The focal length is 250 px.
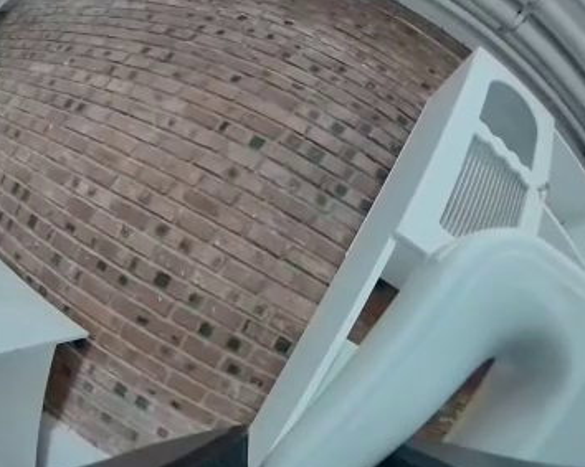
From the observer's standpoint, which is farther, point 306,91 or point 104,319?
point 306,91

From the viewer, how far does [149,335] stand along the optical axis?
0.621 meters

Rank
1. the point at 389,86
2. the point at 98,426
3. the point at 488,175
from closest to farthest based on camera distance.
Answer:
1. the point at 488,175
2. the point at 98,426
3. the point at 389,86

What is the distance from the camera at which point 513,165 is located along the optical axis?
1.508 ft

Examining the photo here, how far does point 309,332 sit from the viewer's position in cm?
54.2

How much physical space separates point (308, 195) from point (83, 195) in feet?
2.324

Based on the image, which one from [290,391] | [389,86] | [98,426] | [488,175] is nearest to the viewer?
[290,391]

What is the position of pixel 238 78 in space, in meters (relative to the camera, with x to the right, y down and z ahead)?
(-0.181, -0.535, 0.830)

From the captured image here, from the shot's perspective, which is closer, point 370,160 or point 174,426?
point 174,426

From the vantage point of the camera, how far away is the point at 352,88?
86.3cm

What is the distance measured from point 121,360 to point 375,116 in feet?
3.694

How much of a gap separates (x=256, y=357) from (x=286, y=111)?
76.4cm

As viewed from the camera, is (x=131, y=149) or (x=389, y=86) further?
(x=389, y=86)

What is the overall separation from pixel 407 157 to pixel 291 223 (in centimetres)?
35.8

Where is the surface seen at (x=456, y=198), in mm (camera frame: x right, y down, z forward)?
(304, -79, 428)

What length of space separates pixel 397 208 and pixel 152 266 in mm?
643

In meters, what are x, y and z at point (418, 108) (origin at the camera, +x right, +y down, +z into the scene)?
(0.458, -0.494, 0.879)

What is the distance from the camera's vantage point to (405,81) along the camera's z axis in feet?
2.967

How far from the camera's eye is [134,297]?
642 mm

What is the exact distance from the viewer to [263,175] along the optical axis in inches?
29.67

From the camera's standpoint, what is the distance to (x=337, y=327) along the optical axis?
383 mm

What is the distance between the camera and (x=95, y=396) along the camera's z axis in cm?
55.5

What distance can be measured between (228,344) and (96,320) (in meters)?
0.418
